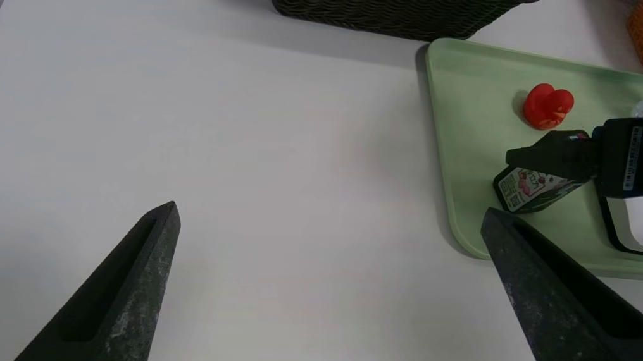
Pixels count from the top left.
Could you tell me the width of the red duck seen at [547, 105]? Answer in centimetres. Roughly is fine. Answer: Side to side, the width of the red duck seen at [547, 105] is about 5 centimetres.
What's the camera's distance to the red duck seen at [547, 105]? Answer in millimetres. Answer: The range from the camera to the red duck seen at [547, 105] is 420 millimetres.
